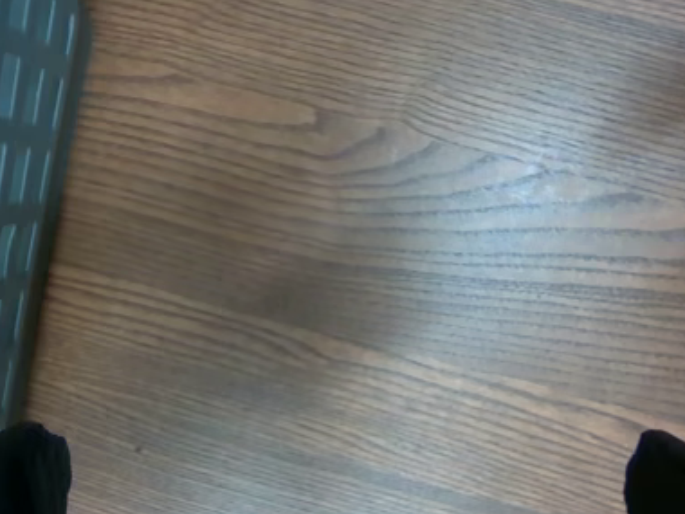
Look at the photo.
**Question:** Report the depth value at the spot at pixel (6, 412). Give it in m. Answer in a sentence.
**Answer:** Its depth is about 0.312 metres.

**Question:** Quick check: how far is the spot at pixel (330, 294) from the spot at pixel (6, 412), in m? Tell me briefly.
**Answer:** Approximately 0.186 metres.

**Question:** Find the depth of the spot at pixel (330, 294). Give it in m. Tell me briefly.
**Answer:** 0.336 metres, roughly.

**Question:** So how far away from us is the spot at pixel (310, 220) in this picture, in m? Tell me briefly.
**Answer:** Roughly 0.333 metres.

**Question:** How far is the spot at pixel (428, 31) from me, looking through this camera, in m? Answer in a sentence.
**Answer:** The depth is 0.322 metres.

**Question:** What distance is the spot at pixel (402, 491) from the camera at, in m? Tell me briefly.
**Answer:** About 0.344 metres from the camera.

